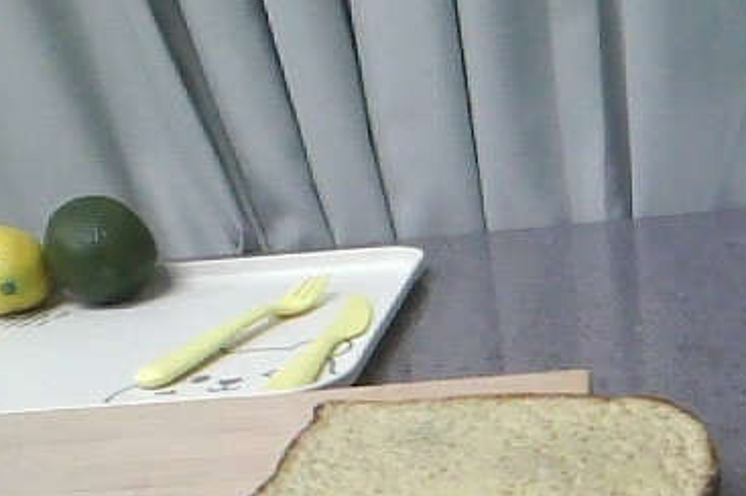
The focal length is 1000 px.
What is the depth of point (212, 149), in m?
0.754
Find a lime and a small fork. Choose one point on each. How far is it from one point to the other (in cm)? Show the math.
Lime: pixel (102, 255), depth ≈ 63.5 cm
Small fork: pixel (165, 370), depth ≈ 50.6 cm
Gap in the image plane ≈ 11.4 cm
Depth gap = 63.5 - 50.6 = 12.9 cm
Total distance = √(gap in the image plane² + depth gap²) = √(11.4² + 12.9²) = 17.2 cm
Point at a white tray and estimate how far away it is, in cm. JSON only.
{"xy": [55, 356], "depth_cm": 57.0}
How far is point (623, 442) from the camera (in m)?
0.314
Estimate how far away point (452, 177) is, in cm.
76.2
